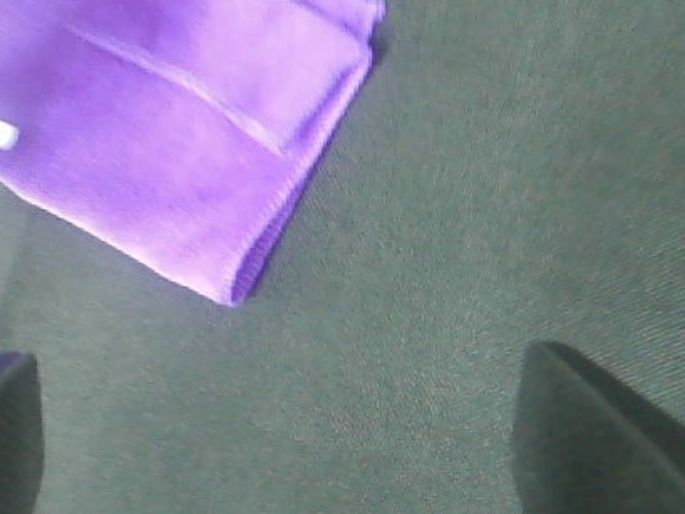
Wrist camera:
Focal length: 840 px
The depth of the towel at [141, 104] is 0.366m.
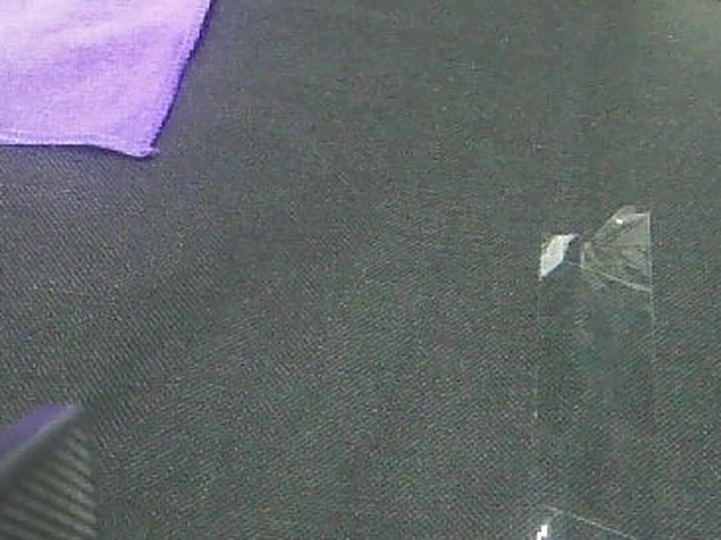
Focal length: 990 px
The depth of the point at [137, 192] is 0.411m.
